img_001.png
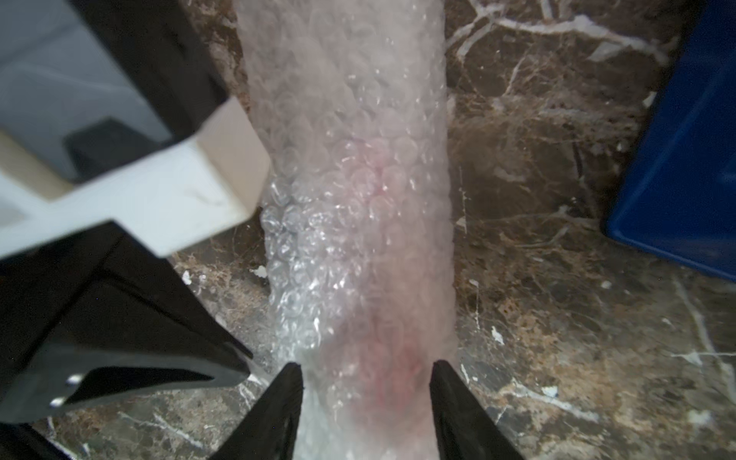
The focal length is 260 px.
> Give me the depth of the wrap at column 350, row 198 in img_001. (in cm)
8.8cm
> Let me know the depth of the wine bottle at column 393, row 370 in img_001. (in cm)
9.2cm
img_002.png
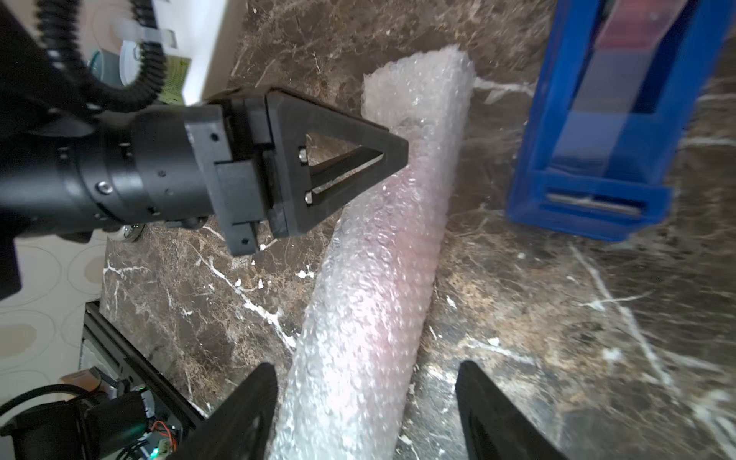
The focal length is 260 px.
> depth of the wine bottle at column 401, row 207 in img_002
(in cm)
16.2cm
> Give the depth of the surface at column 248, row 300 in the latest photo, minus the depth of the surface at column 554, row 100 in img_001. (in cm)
17.1cm
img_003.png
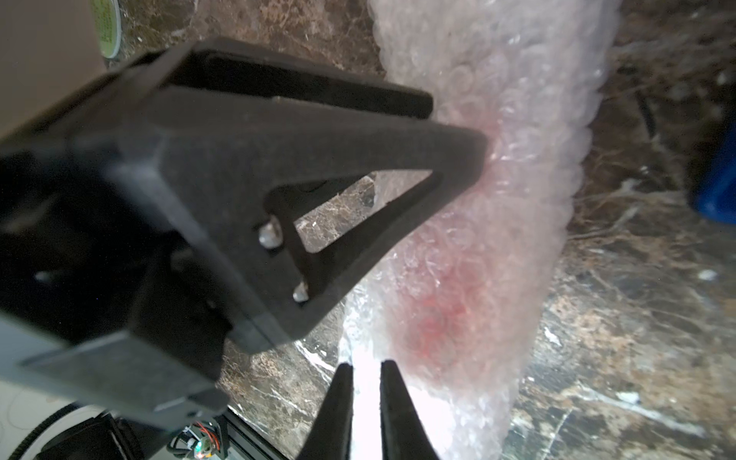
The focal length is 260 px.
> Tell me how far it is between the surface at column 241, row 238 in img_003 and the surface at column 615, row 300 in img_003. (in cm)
14.5cm
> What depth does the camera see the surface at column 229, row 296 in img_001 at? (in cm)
17.9cm
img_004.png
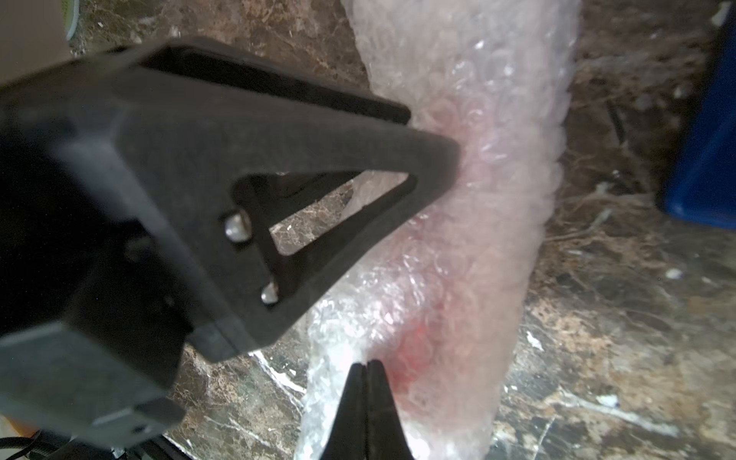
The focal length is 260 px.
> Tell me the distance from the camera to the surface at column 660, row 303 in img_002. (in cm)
14.1cm
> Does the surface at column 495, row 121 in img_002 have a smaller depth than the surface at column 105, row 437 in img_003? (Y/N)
Y
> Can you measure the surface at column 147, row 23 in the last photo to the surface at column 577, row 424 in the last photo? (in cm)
35.9cm
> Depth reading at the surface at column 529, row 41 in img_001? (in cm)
13.1cm
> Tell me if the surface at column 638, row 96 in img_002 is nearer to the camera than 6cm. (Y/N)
N
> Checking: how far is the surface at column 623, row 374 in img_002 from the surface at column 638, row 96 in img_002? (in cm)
13.9cm
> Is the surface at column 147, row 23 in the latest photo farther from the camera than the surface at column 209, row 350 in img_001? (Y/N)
Y
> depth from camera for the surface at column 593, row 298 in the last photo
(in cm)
11.1cm
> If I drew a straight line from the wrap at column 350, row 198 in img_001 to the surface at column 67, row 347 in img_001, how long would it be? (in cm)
9.2cm
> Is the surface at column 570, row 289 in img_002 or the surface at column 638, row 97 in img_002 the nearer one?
The surface at column 638, row 97 in img_002
